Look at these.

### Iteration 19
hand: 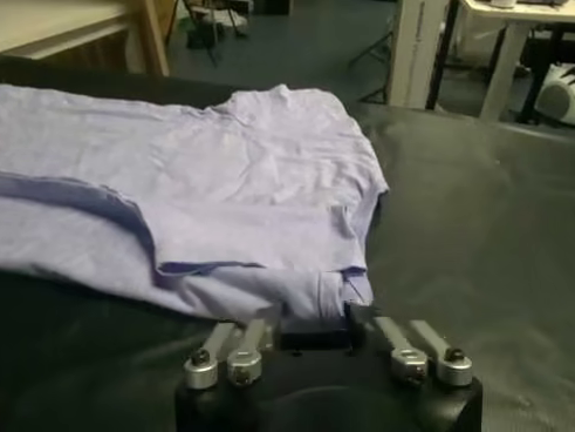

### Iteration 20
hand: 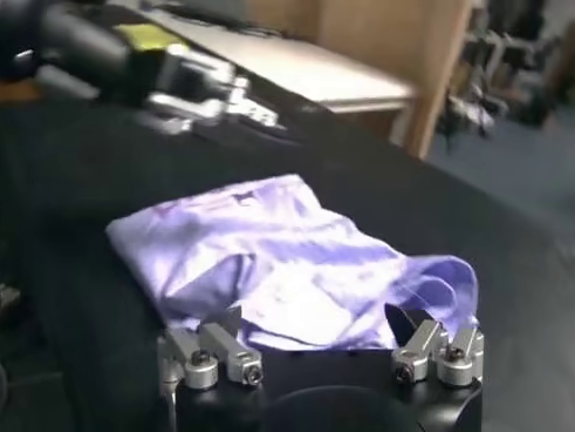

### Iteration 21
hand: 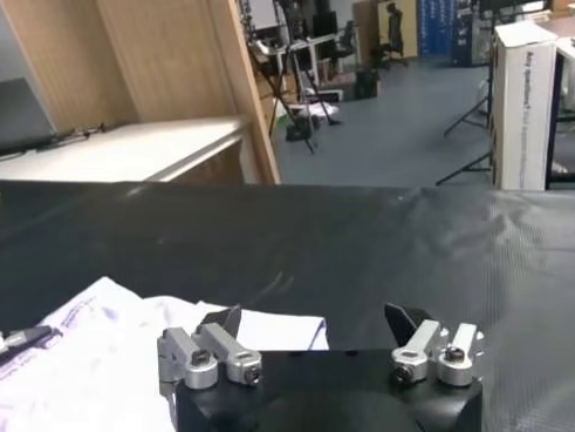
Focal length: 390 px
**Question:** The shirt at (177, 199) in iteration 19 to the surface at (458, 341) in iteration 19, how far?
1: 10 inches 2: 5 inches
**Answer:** 1

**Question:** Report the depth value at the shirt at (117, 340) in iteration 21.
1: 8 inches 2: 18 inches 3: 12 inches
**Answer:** 3

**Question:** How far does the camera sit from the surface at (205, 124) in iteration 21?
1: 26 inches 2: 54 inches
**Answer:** 2

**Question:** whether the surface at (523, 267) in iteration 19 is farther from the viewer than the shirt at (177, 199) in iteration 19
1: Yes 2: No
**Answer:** 2

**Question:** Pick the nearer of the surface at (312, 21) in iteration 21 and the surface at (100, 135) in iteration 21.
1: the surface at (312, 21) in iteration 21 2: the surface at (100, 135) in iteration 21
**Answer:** 2

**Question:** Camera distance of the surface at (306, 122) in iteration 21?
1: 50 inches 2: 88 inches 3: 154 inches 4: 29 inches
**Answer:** 3

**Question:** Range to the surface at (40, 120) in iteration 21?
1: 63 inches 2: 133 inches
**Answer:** 1

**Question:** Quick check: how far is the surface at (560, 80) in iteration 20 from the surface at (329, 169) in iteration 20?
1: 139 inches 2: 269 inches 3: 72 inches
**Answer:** 2

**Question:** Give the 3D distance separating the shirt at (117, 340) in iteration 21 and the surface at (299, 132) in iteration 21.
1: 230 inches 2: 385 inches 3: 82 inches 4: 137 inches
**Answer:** 4

